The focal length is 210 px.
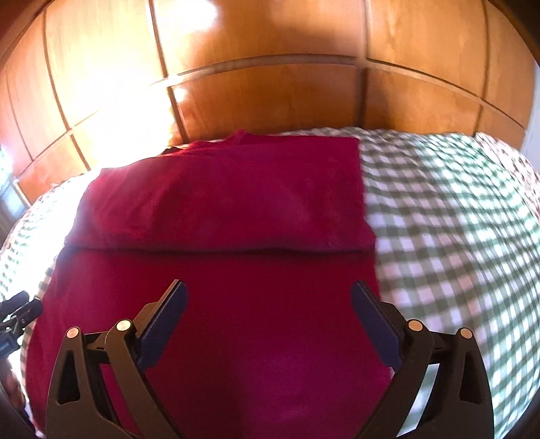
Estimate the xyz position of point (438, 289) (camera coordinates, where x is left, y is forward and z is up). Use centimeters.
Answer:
(-15.3, 13.8, -5.8)

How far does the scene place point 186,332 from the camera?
5.40 inches

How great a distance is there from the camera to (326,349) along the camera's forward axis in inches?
4.87

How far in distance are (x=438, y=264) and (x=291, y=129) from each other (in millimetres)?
367

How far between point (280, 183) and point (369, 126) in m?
0.332

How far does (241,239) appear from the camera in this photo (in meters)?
0.178

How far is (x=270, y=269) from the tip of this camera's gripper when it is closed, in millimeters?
41

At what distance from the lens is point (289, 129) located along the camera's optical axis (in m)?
0.403

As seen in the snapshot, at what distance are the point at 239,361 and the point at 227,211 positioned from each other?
5.09 inches

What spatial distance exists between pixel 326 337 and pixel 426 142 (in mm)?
414

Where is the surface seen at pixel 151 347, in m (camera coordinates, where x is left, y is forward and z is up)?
(0.049, 0.064, -0.050)

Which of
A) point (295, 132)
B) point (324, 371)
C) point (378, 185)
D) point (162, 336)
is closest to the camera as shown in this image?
point (162, 336)

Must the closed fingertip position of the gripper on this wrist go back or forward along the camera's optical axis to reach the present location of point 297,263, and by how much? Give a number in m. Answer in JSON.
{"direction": "forward", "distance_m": 0.043}

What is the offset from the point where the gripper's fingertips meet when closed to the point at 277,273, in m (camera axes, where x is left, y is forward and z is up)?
(-0.004, 0.039, -0.003)

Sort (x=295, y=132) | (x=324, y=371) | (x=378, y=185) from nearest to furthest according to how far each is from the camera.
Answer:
(x=324, y=371)
(x=378, y=185)
(x=295, y=132)

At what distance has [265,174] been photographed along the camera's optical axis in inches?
8.24

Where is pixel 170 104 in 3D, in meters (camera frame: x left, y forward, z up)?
(0.218, 0.357, 0.264)

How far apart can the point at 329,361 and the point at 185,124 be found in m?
0.479

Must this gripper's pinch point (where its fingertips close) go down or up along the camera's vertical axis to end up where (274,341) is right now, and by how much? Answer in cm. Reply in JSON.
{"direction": "down", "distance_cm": 4.5}

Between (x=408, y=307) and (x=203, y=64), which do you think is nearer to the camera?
(x=408, y=307)

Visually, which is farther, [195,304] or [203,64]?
[203,64]

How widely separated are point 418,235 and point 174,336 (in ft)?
0.820

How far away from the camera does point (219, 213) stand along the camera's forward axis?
19.0 cm

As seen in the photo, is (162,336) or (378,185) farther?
(378,185)

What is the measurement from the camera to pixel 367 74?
0.304 meters

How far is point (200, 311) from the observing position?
5.86 inches

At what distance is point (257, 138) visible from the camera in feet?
0.948
